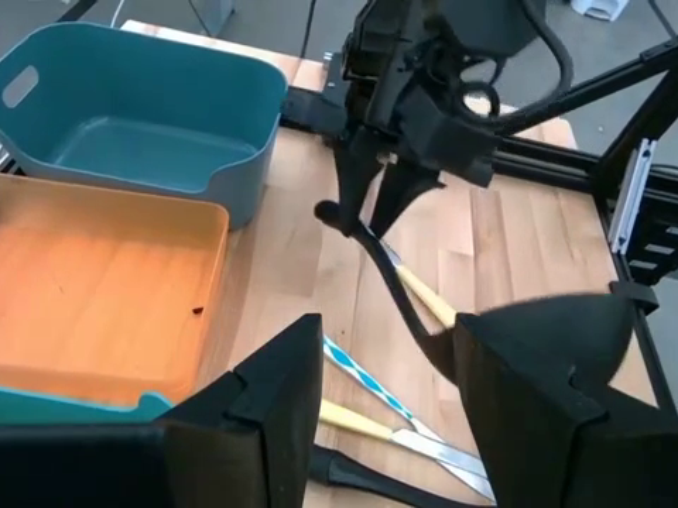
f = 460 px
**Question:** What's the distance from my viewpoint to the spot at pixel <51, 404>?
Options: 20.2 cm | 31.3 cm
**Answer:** 31.3 cm

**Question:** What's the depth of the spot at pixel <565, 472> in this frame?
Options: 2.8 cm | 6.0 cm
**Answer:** 6.0 cm

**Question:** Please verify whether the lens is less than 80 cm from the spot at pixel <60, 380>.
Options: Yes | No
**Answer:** Yes

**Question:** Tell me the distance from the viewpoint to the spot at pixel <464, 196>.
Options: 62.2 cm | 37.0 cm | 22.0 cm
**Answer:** 62.2 cm

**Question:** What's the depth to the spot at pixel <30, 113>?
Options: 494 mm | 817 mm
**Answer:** 494 mm

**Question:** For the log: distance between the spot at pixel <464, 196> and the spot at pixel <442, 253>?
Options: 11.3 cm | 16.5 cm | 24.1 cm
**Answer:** 11.3 cm

